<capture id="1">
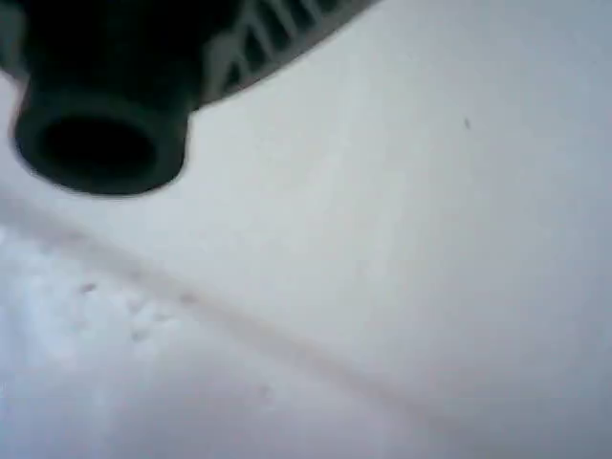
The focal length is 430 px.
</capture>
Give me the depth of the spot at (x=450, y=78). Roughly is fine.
It's about 18 cm away.
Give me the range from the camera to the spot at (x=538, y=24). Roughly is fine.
About 17 cm from the camera.
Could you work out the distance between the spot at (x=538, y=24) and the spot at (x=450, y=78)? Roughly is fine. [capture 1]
Roughly 4 cm.
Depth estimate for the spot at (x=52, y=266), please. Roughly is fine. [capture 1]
Roughly 21 cm from the viewpoint.
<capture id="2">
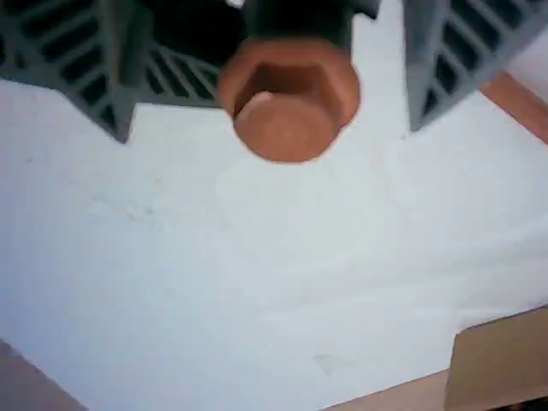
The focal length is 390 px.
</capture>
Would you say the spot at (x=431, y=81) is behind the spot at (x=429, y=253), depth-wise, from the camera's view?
no
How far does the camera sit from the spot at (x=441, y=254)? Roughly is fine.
Maybe 31 cm.
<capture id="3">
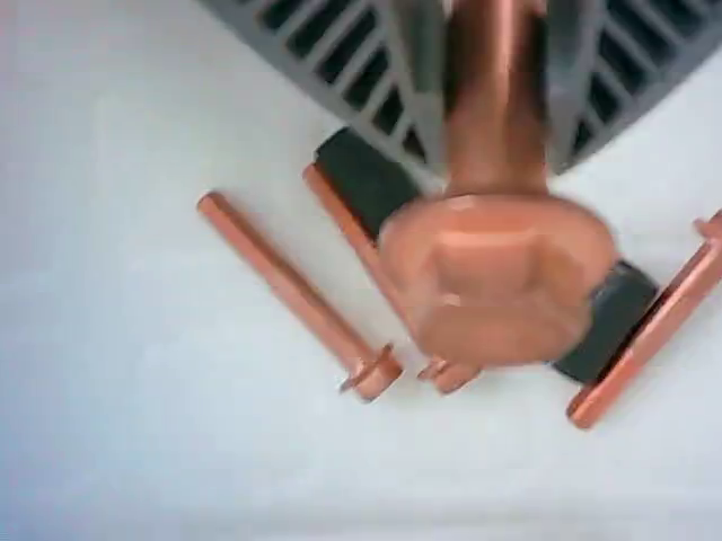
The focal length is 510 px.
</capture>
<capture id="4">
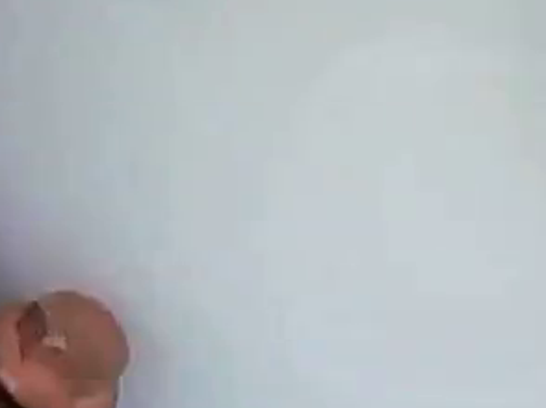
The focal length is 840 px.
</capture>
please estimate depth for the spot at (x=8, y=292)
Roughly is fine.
23 cm or so.
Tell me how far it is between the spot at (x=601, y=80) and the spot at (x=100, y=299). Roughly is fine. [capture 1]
Best guess: 25 cm.
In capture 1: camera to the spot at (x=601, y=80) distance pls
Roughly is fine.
Looks like 18 cm.
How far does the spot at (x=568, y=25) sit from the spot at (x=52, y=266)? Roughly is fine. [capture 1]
About 25 cm apart.
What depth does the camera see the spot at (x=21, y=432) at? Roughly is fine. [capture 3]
The spot at (x=21, y=432) sits about 26 cm away.
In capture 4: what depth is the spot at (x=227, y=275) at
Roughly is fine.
23 cm.
